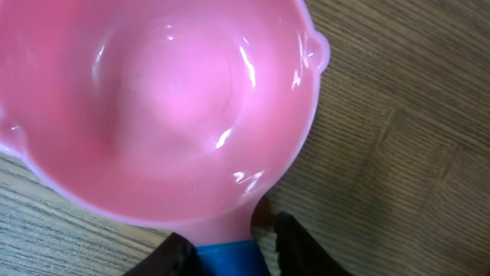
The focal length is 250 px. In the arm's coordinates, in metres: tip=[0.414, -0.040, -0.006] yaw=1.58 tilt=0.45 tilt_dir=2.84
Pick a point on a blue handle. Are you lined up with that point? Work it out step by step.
Blue handle: at (233, 259)
Going straight down, the gripper lands at: (243, 227)
Offset right in the image ≈ -0.006 m
Offset up in the image ≈ -0.002 m
Image right, in the arm's axes = (cos(yaw), sin(yaw)) = (cos(1.58), sin(1.58)) = (-0.009, 1.000)
Image up, in the arm's axes = (-sin(yaw), cos(yaw)) = (-1.000, -0.009)
Move = offset right × image right + offset up × image up = -0.006 × (-0.009, 1.000) + (-0.002) × (-1.000, -0.009) = (0.002, -0.006) m
Goal = tip + move = (0.414, -0.040) + (0.002, -0.006) = (0.416, -0.046) m
Distance to move = √(0.002² + (-0.006)²) = 0.006 m
Lined up (within 0.02 m)? 0.006 < 0.02, so yes
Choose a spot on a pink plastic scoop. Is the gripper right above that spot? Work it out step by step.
Pink plastic scoop: at (158, 89)
Going straight down, the gripper lands at: (243, 227)
Offset right in the image ≈ -0.032 m
Offset up in the image ≈ 0.051 m
Image right, in the arm's axes = (cos(yaw), sin(yaw)) = (cos(1.58), sin(1.58)) = (-0.009, 1.000)
Image up, in the arm's axes = (-sin(yaw), cos(yaw)) = (-1.000, -0.009)
Move = offset right × image right + offset up × image up = -0.032 × (-0.009, 1.000) + 0.051 × (-1.000, -0.009) = (-0.051, -0.032) m
Goal = tip + move = (0.414, -0.040) + (-0.051, -0.032) = (0.363, -0.072) m
Distance to move = √((-0.051)² + (-0.032)²) = 0.060 m
Lined up (within 0.02 m)? 0.060 ≥ 0.02, so no
